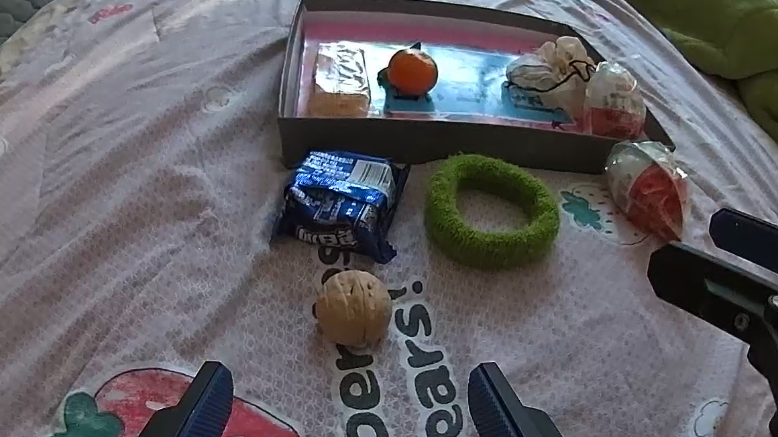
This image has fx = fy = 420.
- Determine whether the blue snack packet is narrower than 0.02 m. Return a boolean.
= False
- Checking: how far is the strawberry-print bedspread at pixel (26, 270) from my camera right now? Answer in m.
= 0.180
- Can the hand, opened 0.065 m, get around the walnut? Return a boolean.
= True
